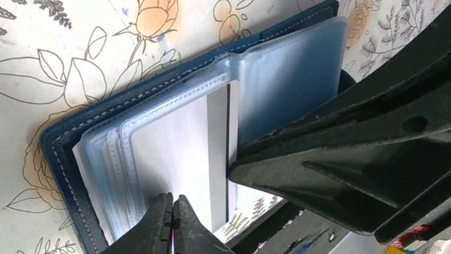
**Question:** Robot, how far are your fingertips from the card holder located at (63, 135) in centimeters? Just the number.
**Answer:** 5.4

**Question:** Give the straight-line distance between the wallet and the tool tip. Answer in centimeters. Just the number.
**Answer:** 7.7

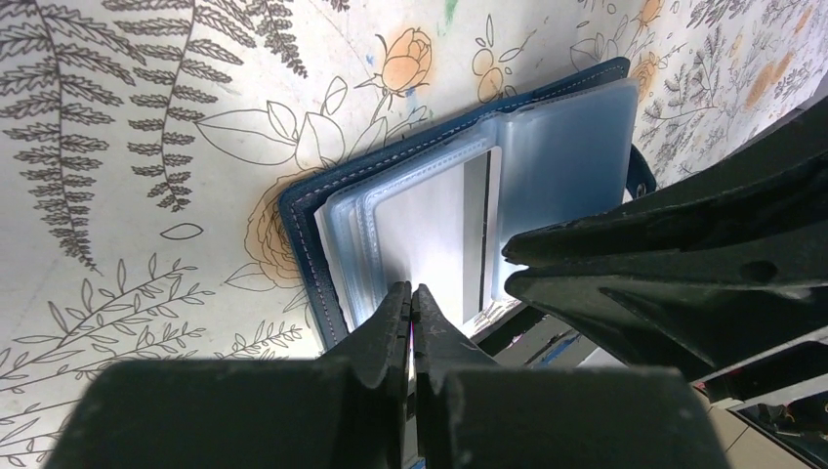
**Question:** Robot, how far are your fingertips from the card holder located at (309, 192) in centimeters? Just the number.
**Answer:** 5.3

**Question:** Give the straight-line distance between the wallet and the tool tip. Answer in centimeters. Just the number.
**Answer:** 7.1

